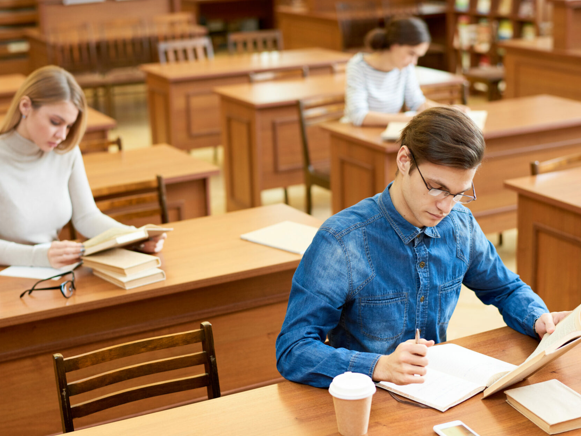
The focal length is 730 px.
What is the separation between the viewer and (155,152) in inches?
149

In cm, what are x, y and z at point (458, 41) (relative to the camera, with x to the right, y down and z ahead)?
(197, -206, 856)

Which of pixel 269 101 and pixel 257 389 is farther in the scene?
pixel 269 101

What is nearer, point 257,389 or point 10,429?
point 257,389

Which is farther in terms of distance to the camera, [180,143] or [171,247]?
[180,143]

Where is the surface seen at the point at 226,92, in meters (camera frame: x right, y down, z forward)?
(-0.43, -0.84, 4.89)

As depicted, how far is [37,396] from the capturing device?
7.11 feet

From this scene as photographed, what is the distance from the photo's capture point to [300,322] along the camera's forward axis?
5.09 ft

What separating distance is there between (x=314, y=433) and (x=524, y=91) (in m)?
5.29

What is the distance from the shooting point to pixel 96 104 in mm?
7820

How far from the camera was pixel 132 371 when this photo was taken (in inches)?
68.6

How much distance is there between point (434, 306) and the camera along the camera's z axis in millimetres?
1689

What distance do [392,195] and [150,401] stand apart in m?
1.17

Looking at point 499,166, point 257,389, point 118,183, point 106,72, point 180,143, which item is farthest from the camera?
point 106,72

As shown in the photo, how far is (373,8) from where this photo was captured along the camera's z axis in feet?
30.3

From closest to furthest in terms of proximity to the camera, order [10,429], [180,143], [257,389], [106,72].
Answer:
[257,389]
[10,429]
[180,143]
[106,72]

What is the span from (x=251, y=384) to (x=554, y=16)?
4.53 meters

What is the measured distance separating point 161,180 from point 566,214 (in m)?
1.58

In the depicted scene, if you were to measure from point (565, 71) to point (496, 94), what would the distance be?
1325 millimetres

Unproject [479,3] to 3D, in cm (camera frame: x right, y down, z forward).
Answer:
(221, -251, 856)

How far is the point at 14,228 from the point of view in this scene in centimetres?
243

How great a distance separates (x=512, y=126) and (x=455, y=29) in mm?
5409

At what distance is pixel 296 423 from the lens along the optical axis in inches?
56.5
